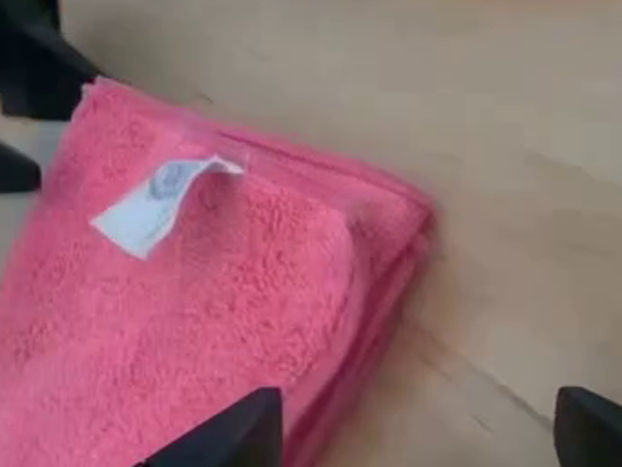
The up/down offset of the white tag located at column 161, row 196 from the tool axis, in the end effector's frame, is 2.5 centimetres up.
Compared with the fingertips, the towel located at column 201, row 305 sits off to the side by 6.0 centimetres left.
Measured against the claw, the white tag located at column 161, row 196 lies left.
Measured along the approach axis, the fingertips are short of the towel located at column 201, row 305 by 6.0 centimetres.
